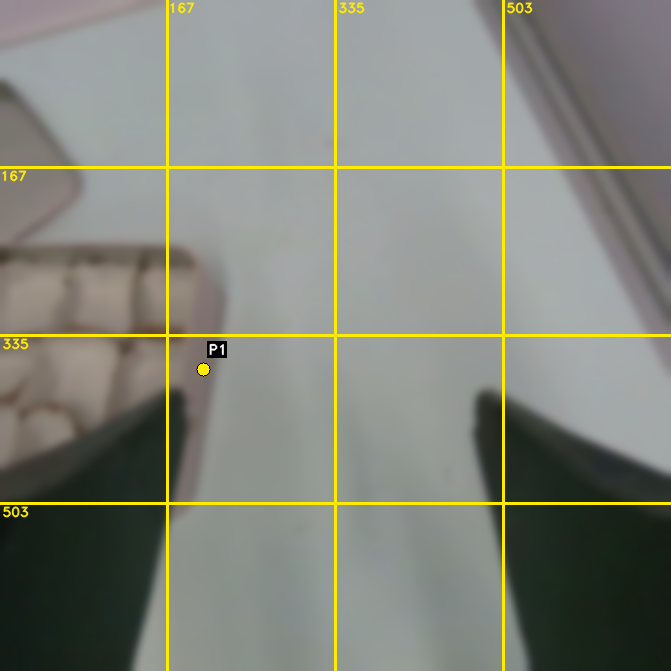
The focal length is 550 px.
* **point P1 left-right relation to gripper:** left
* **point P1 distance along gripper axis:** 14.5 centimetres
